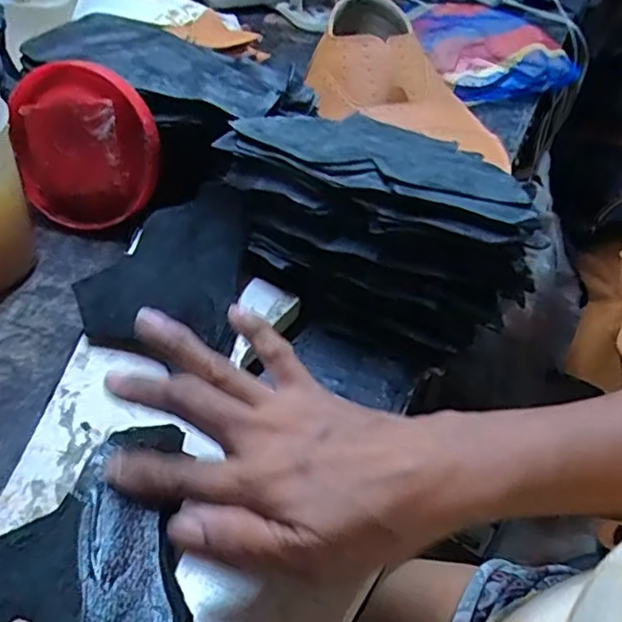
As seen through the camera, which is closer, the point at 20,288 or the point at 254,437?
the point at 254,437

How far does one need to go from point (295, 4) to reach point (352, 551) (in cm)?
82.5

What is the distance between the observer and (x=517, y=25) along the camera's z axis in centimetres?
80.2

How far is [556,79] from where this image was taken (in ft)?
2.45

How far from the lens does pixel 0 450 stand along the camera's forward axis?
1.160 feet

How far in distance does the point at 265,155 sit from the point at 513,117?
1.343ft

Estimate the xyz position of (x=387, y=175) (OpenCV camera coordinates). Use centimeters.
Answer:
(4.6, -8.1, 37.5)

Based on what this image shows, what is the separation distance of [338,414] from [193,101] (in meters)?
0.30

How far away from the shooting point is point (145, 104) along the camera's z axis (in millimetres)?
468

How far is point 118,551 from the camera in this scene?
0.27 meters

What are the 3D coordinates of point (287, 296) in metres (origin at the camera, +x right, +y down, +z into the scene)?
(-0.016, -0.010, 0.424)

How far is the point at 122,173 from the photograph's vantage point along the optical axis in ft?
1.56

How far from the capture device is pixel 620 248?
97.8cm

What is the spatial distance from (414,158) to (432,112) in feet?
0.83

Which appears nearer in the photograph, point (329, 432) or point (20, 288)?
point (329, 432)

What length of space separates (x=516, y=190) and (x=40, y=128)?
34.6 cm

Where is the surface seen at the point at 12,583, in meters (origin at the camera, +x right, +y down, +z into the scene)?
(-0.124, 0.113, 0.257)

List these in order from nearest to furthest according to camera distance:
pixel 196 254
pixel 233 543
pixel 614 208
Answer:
pixel 233 543 < pixel 196 254 < pixel 614 208

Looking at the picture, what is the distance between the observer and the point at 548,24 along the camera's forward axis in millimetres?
845

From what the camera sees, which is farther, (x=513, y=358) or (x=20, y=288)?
(x=513, y=358)

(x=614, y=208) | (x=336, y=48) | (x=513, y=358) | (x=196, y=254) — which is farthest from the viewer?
(x=513, y=358)

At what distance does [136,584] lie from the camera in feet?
0.84

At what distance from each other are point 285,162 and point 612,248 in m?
0.78
